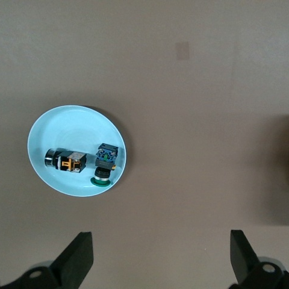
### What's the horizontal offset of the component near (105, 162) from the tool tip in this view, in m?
0.127 m to the left

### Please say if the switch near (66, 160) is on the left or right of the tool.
Left

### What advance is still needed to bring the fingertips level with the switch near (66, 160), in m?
0.266 m

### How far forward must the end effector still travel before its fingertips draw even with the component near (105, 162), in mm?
276 mm

